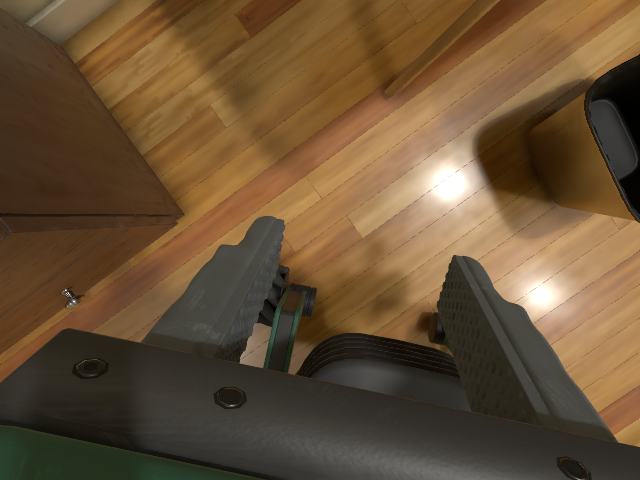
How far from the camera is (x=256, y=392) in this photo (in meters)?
0.069

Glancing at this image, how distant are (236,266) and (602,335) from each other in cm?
101.7

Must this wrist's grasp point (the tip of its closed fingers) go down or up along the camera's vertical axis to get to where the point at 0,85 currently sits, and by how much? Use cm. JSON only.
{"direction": "up", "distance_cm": 20.3}

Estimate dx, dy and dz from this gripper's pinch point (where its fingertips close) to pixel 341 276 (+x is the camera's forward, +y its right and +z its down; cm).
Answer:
(75.7, 2.7, 6.5)

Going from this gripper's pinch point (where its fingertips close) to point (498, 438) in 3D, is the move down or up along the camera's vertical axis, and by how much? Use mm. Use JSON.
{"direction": "down", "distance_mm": 20}

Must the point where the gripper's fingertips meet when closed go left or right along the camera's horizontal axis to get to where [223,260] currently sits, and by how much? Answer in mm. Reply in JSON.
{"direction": "left", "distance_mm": 45}

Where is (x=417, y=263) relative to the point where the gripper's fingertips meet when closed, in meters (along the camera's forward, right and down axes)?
(0.751, 0.181, 0.038)

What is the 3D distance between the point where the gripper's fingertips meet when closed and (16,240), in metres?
0.399

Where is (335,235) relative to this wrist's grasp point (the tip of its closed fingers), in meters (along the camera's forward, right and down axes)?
(0.753, 0.015, -0.019)

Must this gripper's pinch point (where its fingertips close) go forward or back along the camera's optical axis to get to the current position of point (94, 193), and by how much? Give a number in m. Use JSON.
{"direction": "forward", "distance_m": 0.437}

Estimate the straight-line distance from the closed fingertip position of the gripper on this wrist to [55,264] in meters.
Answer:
0.542

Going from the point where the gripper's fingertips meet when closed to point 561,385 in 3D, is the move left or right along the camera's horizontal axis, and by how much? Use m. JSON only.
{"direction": "right", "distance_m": 0.038}

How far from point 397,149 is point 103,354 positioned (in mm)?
898

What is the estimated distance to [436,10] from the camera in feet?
2.982

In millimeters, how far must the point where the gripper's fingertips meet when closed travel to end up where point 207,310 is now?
89

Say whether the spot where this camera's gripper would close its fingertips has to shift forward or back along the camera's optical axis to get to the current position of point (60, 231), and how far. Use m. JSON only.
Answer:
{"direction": "forward", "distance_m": 0.311}

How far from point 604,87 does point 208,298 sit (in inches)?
34.25

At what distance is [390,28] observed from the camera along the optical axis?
91.3 centimetres

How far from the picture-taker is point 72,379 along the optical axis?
0.064 meters

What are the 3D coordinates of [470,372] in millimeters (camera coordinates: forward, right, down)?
(135, 44, 39)
